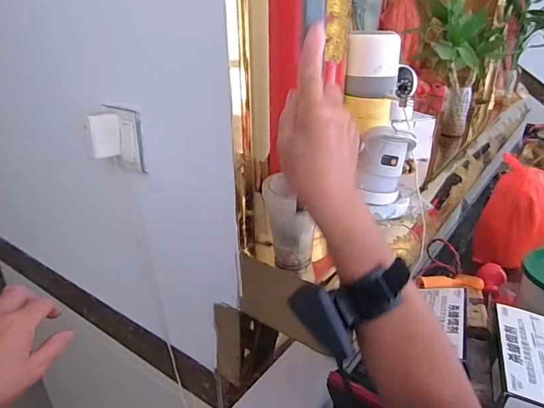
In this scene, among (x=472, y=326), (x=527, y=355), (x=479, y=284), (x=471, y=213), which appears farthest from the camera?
(x=471, y=213)

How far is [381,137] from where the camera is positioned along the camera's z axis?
1.812 feet

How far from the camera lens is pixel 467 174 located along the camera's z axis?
2.656 feet

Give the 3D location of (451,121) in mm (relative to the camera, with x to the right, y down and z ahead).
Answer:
(473, -215, 974)

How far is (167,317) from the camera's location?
68.1 centimetres

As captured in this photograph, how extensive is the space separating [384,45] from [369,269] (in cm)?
39.5

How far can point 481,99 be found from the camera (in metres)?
1.468

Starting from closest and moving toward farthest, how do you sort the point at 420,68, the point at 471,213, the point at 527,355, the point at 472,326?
the point at 527,355 → the point at 472,326 → the point at 471,213 → the point at 420,68

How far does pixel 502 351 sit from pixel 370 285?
0.744 ft

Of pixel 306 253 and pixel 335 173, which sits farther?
pixel 306 253

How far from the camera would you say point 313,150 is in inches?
12.44

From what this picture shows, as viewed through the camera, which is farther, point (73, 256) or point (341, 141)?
point (73, 256)

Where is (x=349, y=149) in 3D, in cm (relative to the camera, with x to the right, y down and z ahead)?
(6.8, -4.7, 33.0)

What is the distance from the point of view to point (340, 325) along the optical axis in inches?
12.97

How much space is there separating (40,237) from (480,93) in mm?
1528

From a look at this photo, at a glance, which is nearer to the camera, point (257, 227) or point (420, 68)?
point (257, 227)

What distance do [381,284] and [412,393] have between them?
0.306 ft

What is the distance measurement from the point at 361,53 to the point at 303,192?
36.2cm

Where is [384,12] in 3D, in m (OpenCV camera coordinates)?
(0.459, -0.774, 1.540)

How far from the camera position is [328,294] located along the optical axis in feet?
1.084

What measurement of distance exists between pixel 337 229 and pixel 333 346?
0.340 ft

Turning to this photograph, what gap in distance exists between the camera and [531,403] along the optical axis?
1.159ft

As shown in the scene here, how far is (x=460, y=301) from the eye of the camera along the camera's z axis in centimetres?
52.0
